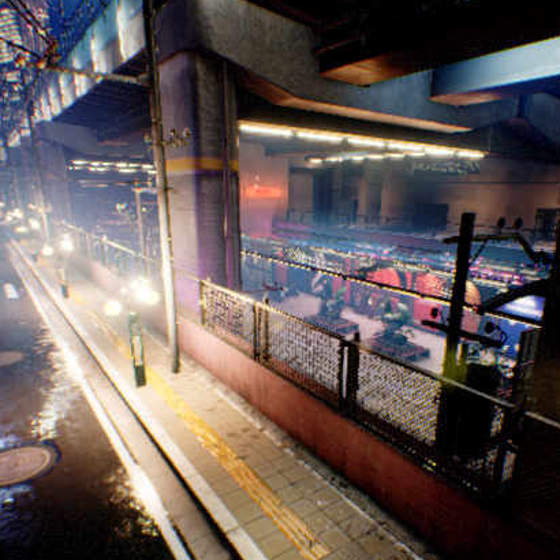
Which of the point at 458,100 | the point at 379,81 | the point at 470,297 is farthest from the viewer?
the point at 470,297

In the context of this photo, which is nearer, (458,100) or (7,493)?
(7,493)

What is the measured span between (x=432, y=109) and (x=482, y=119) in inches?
136

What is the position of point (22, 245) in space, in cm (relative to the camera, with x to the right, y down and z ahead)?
(-1898, -236, 3478)

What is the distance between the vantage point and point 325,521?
545 cm

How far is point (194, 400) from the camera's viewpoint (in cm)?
903

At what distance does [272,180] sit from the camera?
50.9 m

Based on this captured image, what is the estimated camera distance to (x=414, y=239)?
111 feet

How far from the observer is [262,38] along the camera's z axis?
45.3 feet

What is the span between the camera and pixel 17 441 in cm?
797

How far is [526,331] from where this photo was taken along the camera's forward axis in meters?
15.6

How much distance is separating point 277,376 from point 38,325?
10767 mm

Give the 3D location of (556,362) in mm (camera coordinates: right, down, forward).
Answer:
(3456, 1025, 5107)

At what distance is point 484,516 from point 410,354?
23531 millimetres

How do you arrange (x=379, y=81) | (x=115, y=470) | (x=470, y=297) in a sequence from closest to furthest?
1. (x=115, y=470)
2. (x=379, y=81)
3. (x=470, y=297)

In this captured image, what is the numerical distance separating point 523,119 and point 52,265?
84.8 ft

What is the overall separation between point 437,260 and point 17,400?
20717 millimetres

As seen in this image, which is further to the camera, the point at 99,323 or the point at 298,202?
the point at 298,202

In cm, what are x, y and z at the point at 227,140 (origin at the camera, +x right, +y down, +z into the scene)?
(-152, -413, 1398)

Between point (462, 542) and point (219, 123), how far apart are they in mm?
12778

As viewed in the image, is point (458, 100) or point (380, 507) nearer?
point (380, 507)

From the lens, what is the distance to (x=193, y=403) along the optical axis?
890 centimetres

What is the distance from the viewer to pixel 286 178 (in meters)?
51.8
